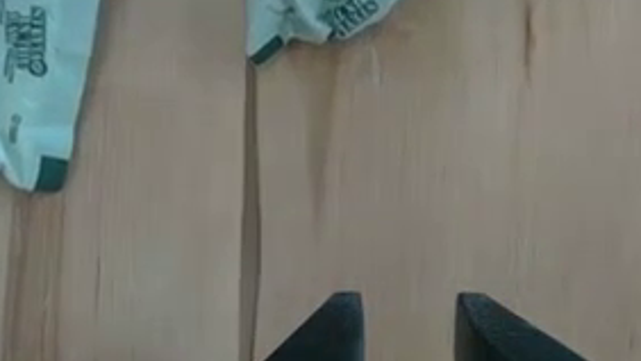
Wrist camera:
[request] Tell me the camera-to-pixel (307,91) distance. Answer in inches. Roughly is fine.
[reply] 6
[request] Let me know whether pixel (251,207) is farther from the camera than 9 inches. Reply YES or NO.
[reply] NO
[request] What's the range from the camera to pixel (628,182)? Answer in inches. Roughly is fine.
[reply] 6
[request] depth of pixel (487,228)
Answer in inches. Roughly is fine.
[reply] 5
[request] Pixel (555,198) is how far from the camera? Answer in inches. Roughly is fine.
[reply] 6
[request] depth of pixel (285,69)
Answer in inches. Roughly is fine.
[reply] 6
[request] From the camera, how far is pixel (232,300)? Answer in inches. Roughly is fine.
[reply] 5
